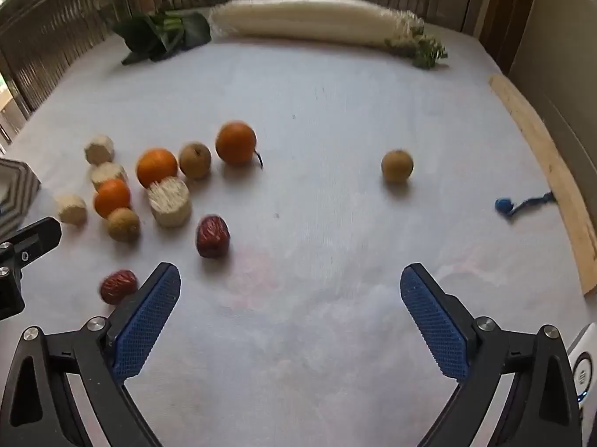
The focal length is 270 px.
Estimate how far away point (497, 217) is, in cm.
16.8
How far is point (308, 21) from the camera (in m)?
0.32
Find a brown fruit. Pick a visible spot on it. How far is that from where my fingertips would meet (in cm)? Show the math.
Where the fingertips would meet: at (288, 264), depth ≈ 12.9 cm
Brown fruit: at (194, 157), depth ≈ 18.4 cm
Ahead = object depth - fingertip depth = 18.4 - 12.9 = 5.5 cm
Right of the fingertips ≈ -6.6 cm
Down from the fingertips ≈ -6.0 cm
Total distance = √(ahead² + right² + down²) = √(5.5² + (-6.6)² + (-6.0)²) = 10.5 cm
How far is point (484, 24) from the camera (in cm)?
39.0
